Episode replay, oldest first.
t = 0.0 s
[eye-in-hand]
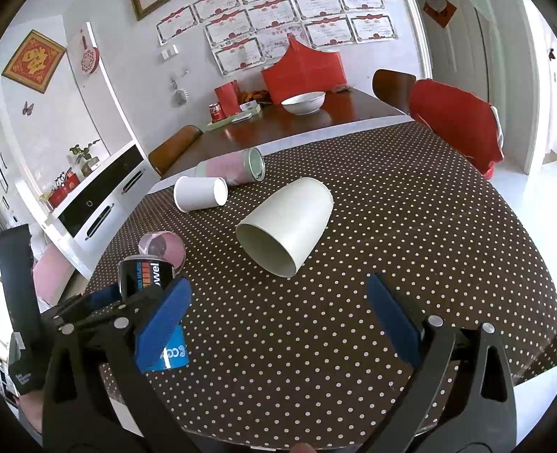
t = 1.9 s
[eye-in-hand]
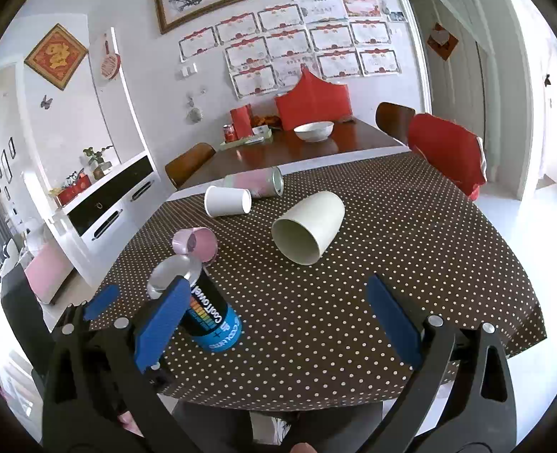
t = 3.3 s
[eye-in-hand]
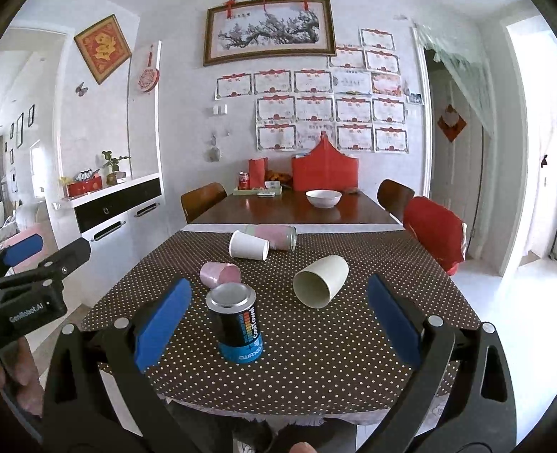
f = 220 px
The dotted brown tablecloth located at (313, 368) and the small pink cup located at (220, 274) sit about 24.3 centimeters from each other.
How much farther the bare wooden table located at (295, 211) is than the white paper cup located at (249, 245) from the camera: 39.8 centimeters.
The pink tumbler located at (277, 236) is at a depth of 58.4 centimeters.
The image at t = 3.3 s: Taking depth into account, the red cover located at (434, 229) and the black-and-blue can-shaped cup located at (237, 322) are 75.8 centimeters apart.
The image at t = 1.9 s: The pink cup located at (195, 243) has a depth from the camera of 35.3 centimeters.
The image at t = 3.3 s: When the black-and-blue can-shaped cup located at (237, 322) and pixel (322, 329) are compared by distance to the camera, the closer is the black-and-blue can-shaped cup located at (237, 322).
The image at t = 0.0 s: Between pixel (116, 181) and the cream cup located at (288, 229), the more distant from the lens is pixel (116, 181).
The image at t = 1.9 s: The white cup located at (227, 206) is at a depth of 45.9 centimeters.
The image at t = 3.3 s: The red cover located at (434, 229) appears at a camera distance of 66.2 centimeters.
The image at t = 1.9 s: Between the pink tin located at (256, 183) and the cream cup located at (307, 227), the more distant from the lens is the pink tin.
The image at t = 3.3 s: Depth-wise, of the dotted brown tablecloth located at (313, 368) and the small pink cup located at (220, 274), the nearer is the dotted brown tablecloth.
